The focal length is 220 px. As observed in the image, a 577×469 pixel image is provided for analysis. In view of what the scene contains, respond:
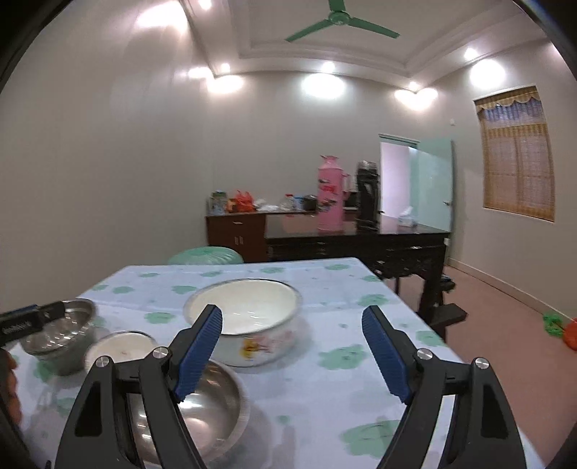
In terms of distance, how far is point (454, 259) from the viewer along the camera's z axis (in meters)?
2.530

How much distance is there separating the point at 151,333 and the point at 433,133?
396.1cm

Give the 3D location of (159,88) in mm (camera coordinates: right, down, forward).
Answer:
(-975, -1191, 1108)

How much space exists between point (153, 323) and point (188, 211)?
1.918 metres

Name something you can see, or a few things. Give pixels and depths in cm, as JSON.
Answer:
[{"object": "enamel bowl", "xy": [249, 314], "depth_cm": 36.1}, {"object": "dark sideboard", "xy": [353, 245], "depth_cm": 91.8}, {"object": "small steel bowl", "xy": [213, 404], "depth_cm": 15.2}, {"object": "small white bowl", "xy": [119, 348], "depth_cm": 21.2}, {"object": "pink flask", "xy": [330, 198], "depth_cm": 98.6}]

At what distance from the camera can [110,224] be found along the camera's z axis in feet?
2.705

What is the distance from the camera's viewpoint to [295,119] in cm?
278.6

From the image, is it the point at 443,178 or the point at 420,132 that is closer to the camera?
the point at 443,178

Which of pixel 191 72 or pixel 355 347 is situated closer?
pixel 355 347

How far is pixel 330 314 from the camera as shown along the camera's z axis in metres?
0.362

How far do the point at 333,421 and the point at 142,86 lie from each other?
5.637 feet

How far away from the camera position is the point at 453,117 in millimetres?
2133

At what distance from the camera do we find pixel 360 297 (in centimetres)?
41.0

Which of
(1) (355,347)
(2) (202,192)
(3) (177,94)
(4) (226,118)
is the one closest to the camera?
(1) (355,347)

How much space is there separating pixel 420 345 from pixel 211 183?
10.005 ft

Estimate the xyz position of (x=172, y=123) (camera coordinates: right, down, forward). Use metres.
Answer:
(-0.995, -1.055, 1.468)

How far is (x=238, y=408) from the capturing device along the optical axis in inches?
5.33

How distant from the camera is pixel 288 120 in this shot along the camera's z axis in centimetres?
278.2
